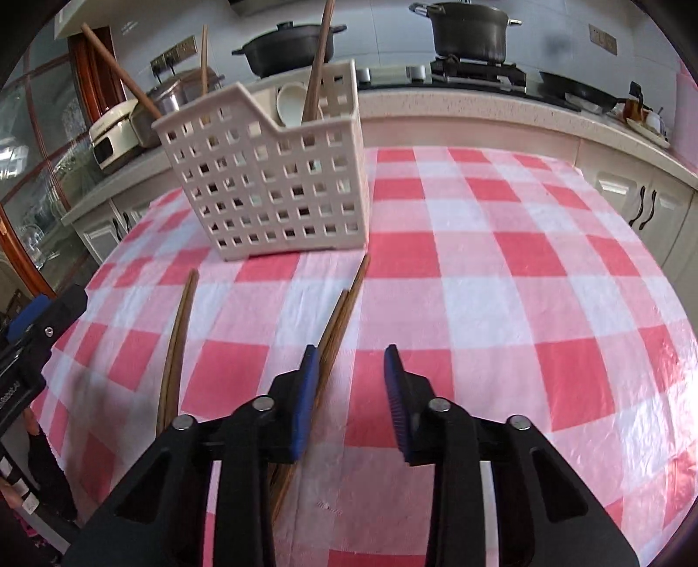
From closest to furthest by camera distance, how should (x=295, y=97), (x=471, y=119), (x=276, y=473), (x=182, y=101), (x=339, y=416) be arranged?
1. (x=276, y=473)
2. (x=339, y=416)
3. (x=295, y=97)
4. (x=471, y=119)
5. (x=182, y=101)

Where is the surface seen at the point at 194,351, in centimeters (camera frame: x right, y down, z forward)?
(-11.5, 4.7, 17.1)

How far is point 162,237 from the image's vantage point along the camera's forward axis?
1.038 feet

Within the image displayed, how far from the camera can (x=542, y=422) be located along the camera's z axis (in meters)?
0.104

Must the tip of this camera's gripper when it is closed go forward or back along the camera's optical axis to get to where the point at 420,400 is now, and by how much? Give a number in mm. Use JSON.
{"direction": "back", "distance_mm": 47}

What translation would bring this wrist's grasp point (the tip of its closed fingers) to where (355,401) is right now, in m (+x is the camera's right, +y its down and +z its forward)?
(0.002, 0.023, 0.006)

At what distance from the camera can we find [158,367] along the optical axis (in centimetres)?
16.5

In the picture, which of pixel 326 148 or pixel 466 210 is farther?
pixel 466 210

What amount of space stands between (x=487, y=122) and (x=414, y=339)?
0.384 meters

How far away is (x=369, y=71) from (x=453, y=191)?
31.6 centimetres

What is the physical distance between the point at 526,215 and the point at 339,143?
0.656ft

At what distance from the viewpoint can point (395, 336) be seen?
15.9cm

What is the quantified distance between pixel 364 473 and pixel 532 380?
10.4cm

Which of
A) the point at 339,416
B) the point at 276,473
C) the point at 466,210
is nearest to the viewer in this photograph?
the point at 276,473

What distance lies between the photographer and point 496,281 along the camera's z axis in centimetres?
17.5

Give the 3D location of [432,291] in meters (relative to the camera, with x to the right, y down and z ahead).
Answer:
(0.056, 0.002, 0.178)

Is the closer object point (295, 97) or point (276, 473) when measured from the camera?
point (276, 473)

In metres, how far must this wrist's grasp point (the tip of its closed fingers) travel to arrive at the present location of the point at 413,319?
0.055

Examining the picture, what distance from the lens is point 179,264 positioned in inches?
10.05

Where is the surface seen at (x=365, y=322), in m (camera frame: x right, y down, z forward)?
(0.010, 0.022, 0.169)

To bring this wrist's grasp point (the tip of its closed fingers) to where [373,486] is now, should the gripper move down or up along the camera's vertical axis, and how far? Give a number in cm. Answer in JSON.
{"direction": "down", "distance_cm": 5.7}

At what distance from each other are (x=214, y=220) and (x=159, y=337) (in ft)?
0.367

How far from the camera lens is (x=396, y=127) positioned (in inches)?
14.34

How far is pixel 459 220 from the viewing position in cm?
23.0

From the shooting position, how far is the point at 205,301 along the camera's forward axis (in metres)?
0.206

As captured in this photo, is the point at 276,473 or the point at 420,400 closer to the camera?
the point at 420,400

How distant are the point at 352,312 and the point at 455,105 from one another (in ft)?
1.160
